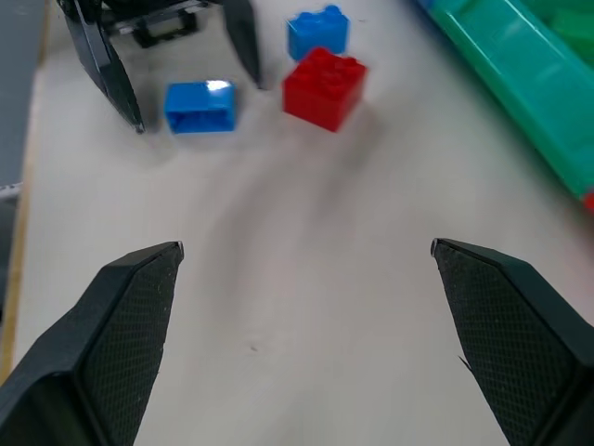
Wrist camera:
* **the spot at pixel (511, 311) distance to camera:** 68 mm
* **proximity winner the spot at pixel (302, 48) vs the spot at pixel (283, 230):** the spot at pixel (283, 230)
* **the spot at pixel (317, 198) observed depth:** 172 mm
